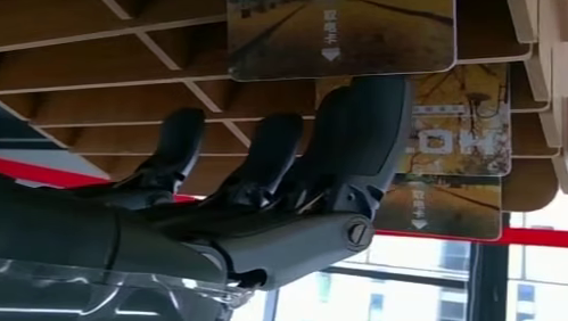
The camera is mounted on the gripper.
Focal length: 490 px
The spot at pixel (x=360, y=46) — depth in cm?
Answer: 13.1
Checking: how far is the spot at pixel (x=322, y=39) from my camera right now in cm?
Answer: 13.5
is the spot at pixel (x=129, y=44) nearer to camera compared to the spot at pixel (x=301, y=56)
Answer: nope
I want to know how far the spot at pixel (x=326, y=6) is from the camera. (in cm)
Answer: 13.3
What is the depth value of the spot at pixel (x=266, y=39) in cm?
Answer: 14.2
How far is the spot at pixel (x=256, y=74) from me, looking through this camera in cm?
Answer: 14.6
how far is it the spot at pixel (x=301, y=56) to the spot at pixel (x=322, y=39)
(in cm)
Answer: 0.8
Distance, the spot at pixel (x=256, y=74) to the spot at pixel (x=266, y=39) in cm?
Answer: 1.1
